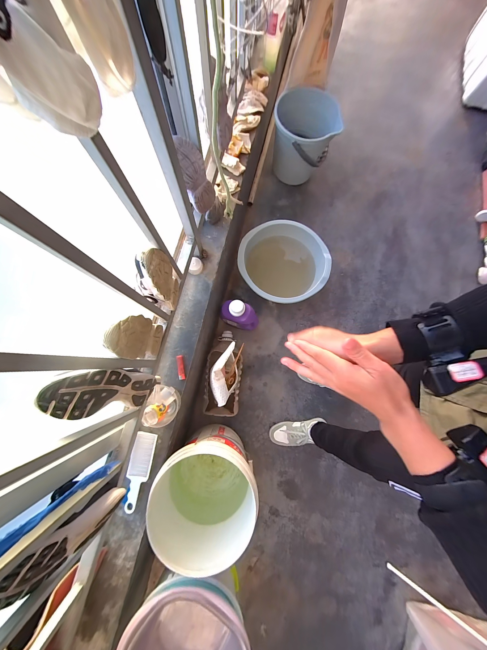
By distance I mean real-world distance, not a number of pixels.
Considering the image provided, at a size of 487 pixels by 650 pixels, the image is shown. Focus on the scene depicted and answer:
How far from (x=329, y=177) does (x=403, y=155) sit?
514 mm

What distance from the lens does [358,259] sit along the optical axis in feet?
3.66

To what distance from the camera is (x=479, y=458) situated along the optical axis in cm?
23.3

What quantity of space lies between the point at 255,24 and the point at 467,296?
0.62 m

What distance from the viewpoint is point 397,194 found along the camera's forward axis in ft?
3.90

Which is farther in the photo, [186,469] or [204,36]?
[186,469]

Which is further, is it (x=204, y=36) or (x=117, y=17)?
(x=204, y=36)

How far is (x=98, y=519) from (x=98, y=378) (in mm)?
309

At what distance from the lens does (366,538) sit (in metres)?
0.88

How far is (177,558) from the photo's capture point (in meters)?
0.57

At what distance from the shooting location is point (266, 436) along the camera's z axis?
94.7cm

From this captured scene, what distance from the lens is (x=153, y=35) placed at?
275 millimetres

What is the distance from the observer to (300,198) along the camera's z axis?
3.805ft

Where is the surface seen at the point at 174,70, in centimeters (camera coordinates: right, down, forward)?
(-13.3, -48.6, 40.7)

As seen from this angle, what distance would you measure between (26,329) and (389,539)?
1427 millimetres

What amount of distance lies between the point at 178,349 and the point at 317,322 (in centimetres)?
67.3

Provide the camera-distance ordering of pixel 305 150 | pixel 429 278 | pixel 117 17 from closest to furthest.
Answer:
pixel 117 17 → pixel 305 150 → pixel 429 278

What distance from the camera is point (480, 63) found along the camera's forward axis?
4.012 ft

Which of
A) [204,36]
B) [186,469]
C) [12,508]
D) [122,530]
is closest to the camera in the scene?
[12,508]

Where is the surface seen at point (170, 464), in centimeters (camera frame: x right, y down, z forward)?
(-21.0, 39.9, 61.1)

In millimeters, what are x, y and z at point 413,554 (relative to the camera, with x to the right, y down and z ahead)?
(685, 926, 859)

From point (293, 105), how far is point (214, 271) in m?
0.90
